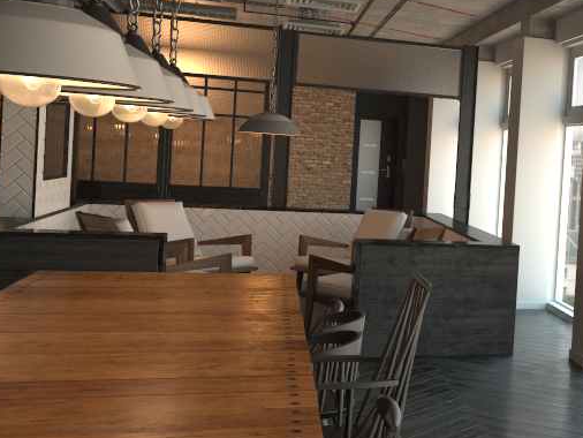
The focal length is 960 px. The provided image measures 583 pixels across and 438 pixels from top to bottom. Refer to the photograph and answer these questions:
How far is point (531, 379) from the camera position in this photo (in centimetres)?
636

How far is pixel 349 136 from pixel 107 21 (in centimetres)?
1339

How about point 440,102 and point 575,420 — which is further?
point 440,102

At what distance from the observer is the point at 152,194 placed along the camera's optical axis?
12.3 meters

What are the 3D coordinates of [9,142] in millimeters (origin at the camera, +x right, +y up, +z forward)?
(-1866, 560, 8194)

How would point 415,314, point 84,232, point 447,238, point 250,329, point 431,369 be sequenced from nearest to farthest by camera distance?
point 415,314, point 250,329, point 431,369, point 84,232, point 447,238

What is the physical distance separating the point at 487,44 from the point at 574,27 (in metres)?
3.32

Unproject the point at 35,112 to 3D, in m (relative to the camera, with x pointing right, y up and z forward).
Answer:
(-1.71, 0.78, 8.18)

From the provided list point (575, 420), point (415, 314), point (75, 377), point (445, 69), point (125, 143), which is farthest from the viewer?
point (125, 143)

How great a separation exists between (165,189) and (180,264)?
4626mm

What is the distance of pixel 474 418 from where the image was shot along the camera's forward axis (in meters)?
5.45

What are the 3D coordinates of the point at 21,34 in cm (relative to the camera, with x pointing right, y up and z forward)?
(-42, 32, 192)

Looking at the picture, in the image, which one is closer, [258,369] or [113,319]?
[258,369]

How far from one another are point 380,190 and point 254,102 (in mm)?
6696

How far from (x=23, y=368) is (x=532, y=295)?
22.4ft

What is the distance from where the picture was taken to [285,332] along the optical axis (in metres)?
3.77

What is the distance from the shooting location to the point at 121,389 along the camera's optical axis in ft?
9.68

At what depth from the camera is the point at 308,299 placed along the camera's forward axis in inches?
312

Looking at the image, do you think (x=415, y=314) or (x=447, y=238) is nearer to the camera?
(x=415, y=314)

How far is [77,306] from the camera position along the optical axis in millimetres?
4366

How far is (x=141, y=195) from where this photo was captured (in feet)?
40.4

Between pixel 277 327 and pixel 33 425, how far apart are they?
4.44 ft

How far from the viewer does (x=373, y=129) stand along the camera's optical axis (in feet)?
60.7
